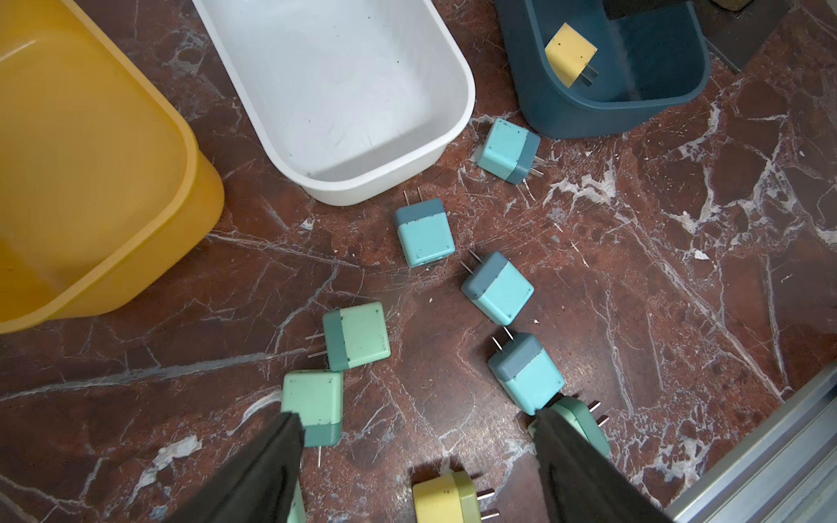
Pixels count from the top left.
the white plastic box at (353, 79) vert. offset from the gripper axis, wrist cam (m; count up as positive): 0.106
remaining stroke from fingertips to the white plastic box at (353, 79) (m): 0.264
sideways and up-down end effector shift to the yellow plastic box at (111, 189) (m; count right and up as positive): [-0.247, 0.029]
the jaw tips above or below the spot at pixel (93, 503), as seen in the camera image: above
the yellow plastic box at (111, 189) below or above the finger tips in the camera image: above
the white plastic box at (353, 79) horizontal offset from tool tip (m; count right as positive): -0.061
